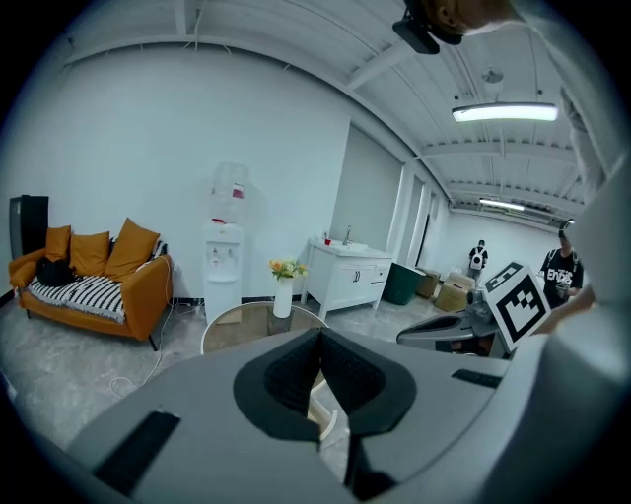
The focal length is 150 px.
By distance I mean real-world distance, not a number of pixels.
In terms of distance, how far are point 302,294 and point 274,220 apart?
92.9 cm

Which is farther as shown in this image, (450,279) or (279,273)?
(450,279)

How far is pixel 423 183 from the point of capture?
9.893 ft

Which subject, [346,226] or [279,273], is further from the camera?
[346,226]

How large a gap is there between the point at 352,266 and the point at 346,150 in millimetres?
1545

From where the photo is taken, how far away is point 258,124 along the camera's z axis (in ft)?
3.591

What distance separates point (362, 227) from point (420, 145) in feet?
6.854

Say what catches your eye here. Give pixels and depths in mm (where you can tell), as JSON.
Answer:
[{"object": "white wall", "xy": [149, 149]}, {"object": "water dispenser", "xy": [225, 257]}, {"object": "orange sofa", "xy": [146, 299]}, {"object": "white sink cabinet", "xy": [347, 275], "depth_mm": 1452}, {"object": "green bin", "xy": [401, 283], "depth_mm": 2058}]

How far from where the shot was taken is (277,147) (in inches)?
49.08

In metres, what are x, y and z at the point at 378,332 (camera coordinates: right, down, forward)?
(0.642, 0.853, 1.440)

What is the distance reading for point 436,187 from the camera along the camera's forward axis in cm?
322.7

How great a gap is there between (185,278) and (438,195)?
5.440 metres

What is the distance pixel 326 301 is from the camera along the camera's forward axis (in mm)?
1409

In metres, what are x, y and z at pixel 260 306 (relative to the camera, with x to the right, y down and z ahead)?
(-0.337, 0.312, 0.813)

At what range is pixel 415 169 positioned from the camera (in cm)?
258.2

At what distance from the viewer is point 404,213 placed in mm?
2579

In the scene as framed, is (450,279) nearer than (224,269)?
No

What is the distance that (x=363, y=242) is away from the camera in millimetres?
2315
